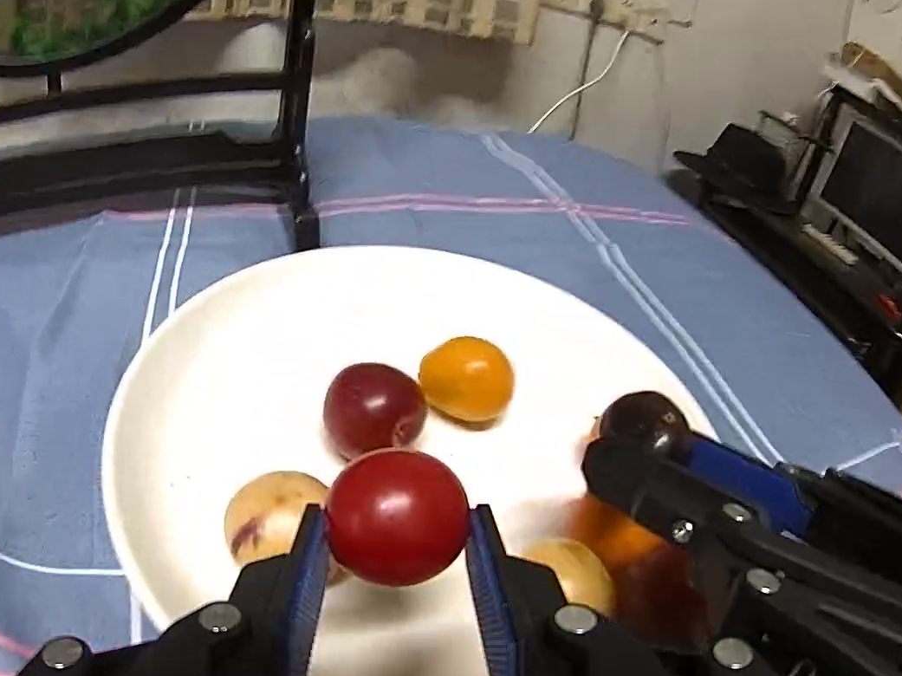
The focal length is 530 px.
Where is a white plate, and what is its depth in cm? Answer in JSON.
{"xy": [219, 400], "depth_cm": 21.5}
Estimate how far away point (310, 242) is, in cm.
33.4
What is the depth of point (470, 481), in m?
0.21
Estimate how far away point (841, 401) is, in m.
0.29
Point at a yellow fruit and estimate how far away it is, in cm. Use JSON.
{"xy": [464, 377], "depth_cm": 21.7}
